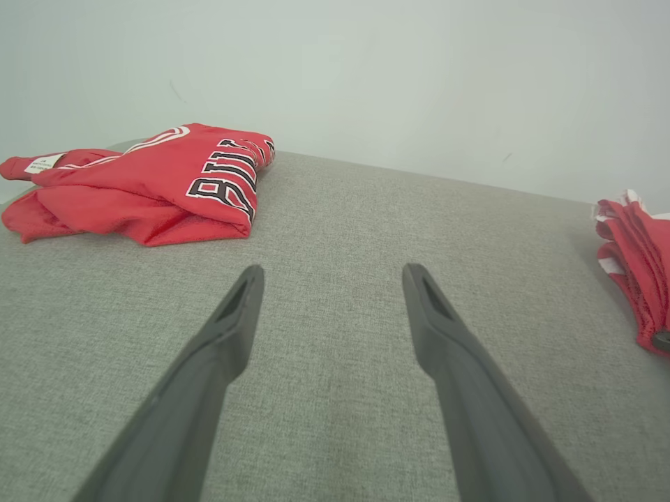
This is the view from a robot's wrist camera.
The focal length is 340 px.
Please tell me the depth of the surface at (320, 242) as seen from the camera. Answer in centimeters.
27.1 centimeters

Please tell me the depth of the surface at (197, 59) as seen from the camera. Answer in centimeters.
54.8 centimeters

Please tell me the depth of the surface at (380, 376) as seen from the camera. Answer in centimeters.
18.7 centimeters

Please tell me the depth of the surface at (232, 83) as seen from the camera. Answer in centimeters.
56.2 centimeters

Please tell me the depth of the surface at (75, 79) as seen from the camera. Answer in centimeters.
57.6 centimeters

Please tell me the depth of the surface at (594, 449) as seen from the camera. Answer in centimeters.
17.0 centimeters

